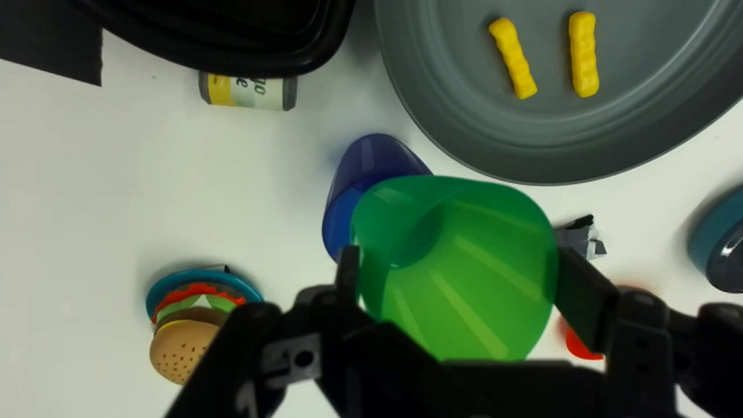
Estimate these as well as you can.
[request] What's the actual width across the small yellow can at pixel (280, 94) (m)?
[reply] 0.017 metres
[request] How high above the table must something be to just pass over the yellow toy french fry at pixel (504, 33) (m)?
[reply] 0.017 metres
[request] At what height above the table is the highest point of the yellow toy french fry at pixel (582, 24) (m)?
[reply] 0.018 metres
